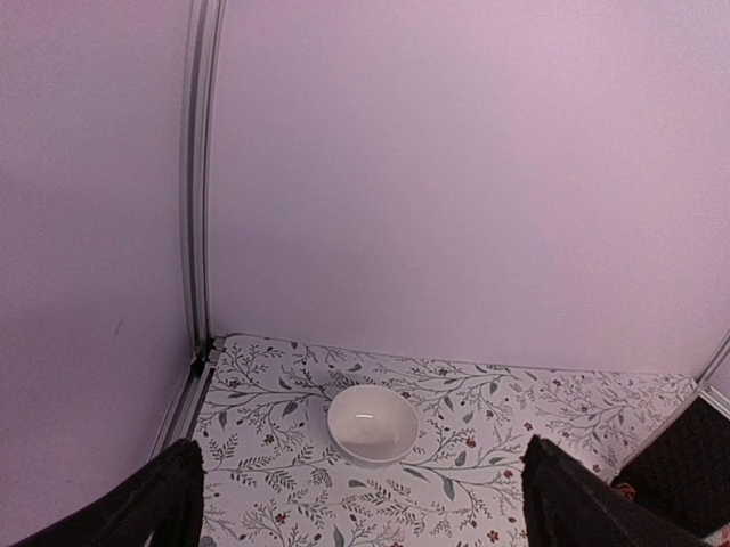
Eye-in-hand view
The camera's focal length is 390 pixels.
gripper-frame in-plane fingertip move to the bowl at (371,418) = right 1 cm, down 31 cm
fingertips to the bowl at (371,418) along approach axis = 30 cm
